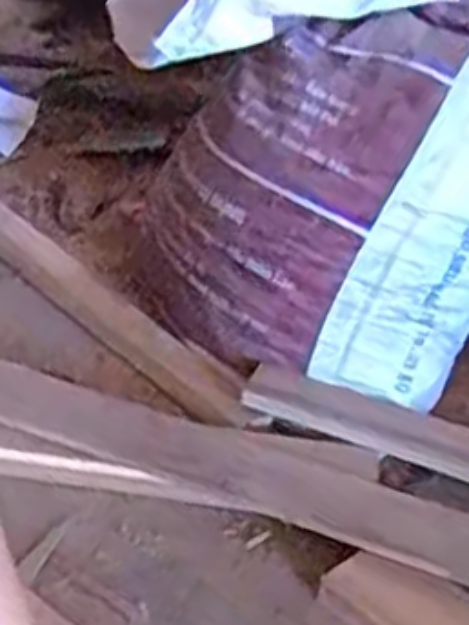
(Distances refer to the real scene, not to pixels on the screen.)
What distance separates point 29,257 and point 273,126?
1.031 ft

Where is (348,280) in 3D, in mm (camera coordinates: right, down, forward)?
(89, -24, 836)

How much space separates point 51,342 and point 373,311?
0.316 metres

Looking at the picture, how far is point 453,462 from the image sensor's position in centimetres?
80.4

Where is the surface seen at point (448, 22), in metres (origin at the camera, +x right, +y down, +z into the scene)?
(0.160, -0.217, 0.818)

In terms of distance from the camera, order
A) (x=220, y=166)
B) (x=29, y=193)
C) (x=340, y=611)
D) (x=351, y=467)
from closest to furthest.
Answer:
(x=340, y=611) < (x=351, y=467) < (x=220, y=166) < (x=29, y=193)

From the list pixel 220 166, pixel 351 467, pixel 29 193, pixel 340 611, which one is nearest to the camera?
pixel 340 611

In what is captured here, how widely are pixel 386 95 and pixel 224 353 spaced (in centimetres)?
24.9

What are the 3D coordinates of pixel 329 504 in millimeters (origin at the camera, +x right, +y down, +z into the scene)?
(69, 139, 760)

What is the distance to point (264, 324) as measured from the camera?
87.3 centimetres

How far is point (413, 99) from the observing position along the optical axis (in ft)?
2.643

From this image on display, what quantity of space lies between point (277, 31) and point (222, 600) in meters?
0.441

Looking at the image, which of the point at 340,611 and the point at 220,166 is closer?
the point at 340,611

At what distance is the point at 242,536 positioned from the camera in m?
0.763

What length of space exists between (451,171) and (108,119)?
64.1 centimetres

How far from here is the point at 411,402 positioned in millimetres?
857

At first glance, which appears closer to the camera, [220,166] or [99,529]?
[99,529]

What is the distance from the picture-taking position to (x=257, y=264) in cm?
86.3

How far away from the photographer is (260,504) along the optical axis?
77.0 centimetres

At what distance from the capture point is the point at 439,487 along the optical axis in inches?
31.68

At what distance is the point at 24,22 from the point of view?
1580 millimetres

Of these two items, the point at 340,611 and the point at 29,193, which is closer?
the point at 340,611

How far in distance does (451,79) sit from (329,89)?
9.4cm
